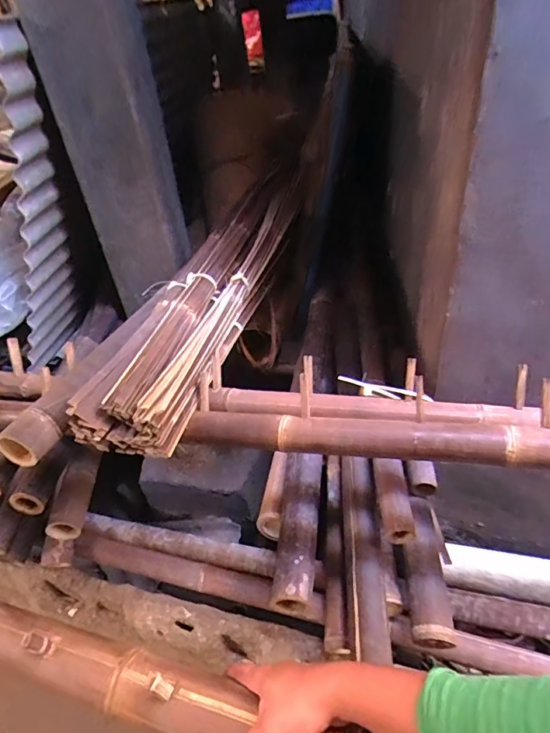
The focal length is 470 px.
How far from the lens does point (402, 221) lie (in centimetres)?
130.9

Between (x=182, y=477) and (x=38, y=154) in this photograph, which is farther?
(x=182, y=477)

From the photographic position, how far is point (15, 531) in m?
1.221

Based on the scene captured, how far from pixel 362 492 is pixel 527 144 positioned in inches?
29.37

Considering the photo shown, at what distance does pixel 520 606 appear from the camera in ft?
3.406

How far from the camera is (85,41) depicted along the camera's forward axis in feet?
3.328

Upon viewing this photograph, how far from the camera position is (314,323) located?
1504 millimetres

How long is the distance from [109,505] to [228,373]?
1.105 meters

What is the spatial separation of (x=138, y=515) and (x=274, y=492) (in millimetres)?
1259

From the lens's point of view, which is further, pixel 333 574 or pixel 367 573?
pixel 333 574

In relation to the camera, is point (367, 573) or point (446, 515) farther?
point (446, 515)

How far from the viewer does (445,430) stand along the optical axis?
0.730 m

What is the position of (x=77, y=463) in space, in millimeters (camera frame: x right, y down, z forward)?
(-487, 240, 1150)

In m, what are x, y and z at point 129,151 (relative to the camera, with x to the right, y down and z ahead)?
(-0.364, -0.538, 1.167)

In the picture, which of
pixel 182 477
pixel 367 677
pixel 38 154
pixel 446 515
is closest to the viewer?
pixel 367 677

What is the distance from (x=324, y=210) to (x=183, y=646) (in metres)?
1.242

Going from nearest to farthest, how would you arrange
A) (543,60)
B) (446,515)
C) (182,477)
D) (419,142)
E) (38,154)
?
1. (543,60)
2. (419,142)
3. (38,154)
4. (446,515)
5. (182,477)

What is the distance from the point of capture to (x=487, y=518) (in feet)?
4.174

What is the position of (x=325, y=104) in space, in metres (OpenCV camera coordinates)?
(0.135, -0.709, 1.263)

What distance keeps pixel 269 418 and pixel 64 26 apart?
95.1 cm

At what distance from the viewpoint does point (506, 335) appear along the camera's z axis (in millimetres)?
890

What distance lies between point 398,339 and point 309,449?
2.289 feet

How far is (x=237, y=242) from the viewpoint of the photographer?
4.214 feet
